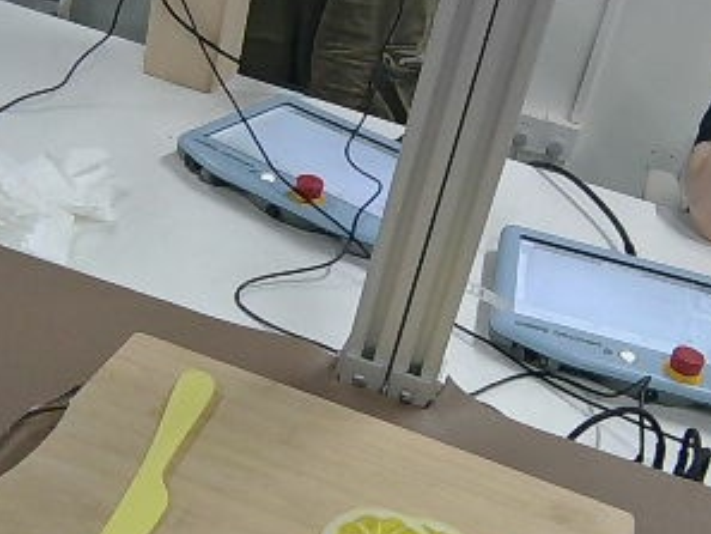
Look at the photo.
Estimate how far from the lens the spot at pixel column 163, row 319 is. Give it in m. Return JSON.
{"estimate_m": 0.754}
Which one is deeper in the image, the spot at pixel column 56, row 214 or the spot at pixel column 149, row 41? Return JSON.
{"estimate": "spot at pixel column 149, row 41"}
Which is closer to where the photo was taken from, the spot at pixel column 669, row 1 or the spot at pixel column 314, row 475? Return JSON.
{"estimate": "spot at pixel column 314, row 475"}
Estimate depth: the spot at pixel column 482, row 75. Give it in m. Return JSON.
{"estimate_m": 0.617}
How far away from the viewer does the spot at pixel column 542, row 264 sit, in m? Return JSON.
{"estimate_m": 1.109}
